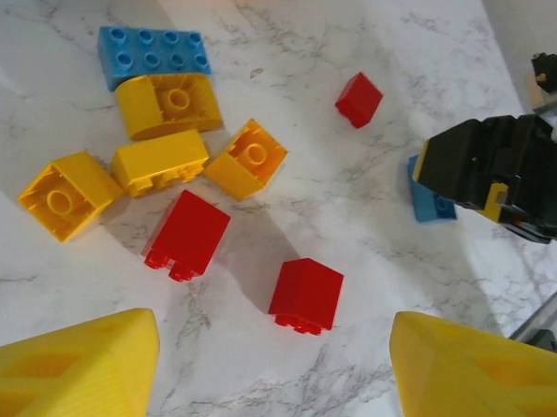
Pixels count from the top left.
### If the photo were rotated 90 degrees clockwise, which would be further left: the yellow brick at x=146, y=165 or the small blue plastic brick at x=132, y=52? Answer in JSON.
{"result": "the yellow brick"}

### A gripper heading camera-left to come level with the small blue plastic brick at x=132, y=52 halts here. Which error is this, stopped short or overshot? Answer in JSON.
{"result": "stopped short"}

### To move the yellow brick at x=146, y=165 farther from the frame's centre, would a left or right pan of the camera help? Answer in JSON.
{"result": "right"}

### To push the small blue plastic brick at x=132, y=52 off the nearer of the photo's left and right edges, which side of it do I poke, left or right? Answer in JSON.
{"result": "right"}

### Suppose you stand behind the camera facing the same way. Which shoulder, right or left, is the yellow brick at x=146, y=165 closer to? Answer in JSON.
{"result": "left"}

